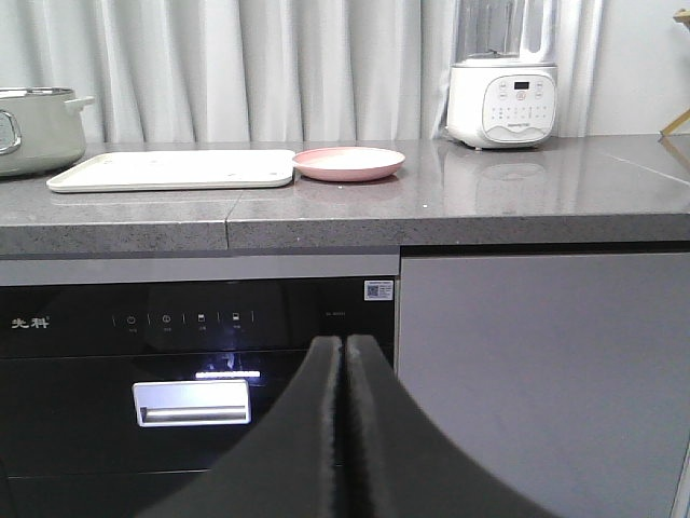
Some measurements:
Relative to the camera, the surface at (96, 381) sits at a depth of 77.5 centimeters.
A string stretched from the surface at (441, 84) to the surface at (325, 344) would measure 123.4 centimeters.
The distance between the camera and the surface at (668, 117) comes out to 130.8 centimeters.
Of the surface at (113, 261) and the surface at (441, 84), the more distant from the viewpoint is the surface at (441, 84).
